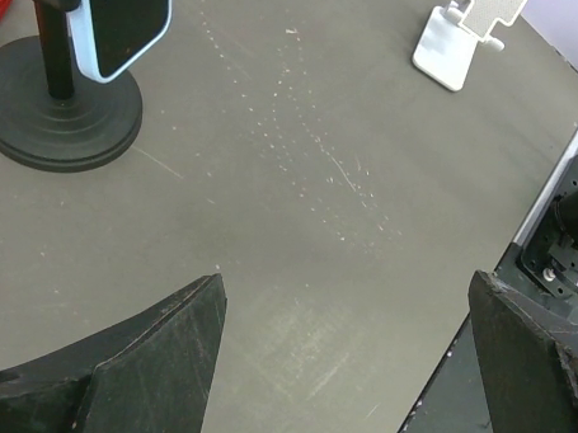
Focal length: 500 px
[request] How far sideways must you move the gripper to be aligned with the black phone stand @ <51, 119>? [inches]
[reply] 8 in left.
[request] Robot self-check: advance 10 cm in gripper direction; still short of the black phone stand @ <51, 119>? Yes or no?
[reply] Yes.
